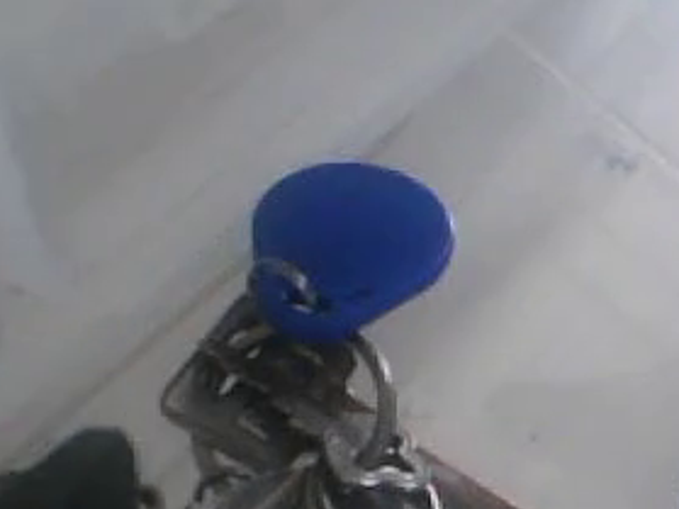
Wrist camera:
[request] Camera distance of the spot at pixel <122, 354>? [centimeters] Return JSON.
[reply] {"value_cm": 27.3}
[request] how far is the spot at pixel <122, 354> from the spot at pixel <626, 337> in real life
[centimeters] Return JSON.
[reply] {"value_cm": 11.6}
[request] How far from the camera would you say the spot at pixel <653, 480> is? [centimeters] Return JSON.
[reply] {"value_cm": 26.1}
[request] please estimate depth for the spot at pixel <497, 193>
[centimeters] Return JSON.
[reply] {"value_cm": 29.7}
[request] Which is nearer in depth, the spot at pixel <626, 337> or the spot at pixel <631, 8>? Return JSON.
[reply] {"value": "spot at pixel <626, 337>"}
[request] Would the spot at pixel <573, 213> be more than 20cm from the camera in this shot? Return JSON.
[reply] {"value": true}
